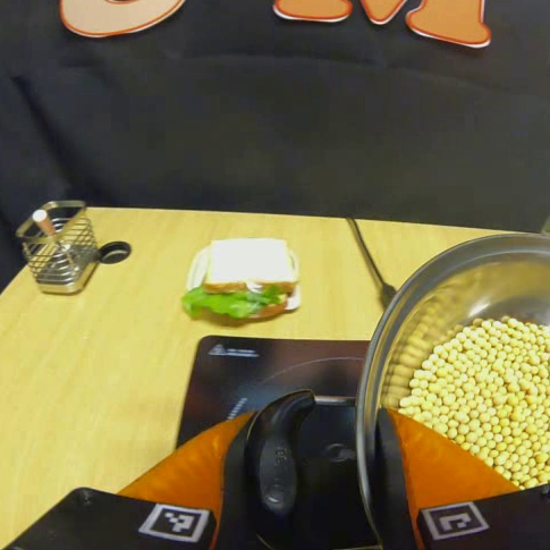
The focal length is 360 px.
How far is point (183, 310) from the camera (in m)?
0.40
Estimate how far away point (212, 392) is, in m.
0.26
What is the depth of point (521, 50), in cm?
46.0
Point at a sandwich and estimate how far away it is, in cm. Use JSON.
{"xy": [252, 276], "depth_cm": 39.8}
